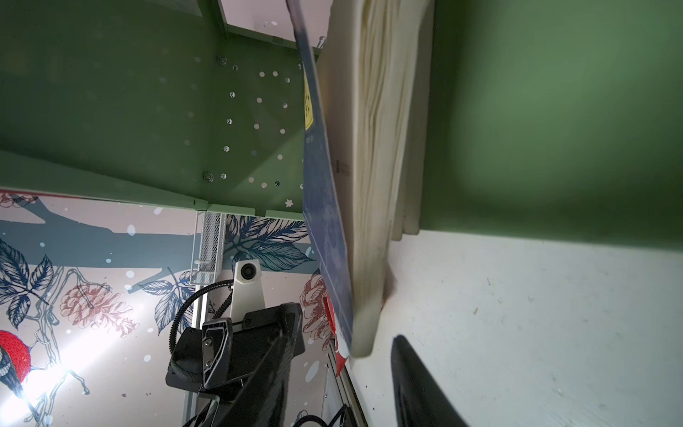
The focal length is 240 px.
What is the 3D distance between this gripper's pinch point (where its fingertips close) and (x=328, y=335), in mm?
698

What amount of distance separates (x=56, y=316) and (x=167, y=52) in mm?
698

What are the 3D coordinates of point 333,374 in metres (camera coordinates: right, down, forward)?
(-0.019, 0.416, 0.650)

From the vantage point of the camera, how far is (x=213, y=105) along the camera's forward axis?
273 millimetres

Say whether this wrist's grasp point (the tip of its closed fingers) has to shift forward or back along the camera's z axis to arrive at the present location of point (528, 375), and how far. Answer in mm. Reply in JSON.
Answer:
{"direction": "forward", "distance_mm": 84}

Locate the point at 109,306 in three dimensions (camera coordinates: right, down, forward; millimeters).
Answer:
(-570, 224, 592)

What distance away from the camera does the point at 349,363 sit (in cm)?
54.3

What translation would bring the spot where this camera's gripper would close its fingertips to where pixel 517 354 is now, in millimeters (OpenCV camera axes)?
(139, 55, 92)

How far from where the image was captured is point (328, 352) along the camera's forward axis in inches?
28.54

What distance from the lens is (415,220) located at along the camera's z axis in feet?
0.366

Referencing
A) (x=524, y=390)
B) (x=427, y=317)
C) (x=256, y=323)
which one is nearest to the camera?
(x=524, y=390)

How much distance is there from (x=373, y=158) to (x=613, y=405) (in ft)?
0.626

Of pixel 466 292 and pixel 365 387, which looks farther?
pixel 365 387

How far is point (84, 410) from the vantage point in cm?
59.2

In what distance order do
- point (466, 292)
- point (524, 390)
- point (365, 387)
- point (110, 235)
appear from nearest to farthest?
point (524, 390)
point (466, 292)
point (365, 387)
point (110, 235)

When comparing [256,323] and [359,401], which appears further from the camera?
[359,401]

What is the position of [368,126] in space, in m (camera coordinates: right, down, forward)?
(0.009, -0.025, 0.075)

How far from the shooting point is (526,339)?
18.1 cm

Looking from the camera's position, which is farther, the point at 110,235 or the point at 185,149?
the point at 110,235

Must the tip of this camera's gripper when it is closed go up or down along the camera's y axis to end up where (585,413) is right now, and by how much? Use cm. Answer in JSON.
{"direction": "down", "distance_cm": 6.4}

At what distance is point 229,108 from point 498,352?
0.351 m

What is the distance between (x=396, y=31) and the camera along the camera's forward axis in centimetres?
7.0

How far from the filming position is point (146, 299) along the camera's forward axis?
61.0 cm

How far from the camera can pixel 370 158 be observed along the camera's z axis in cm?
7.7

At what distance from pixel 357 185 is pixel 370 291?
0.115 ft

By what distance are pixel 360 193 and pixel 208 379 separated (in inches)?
11.62

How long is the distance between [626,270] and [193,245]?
732 millimetres
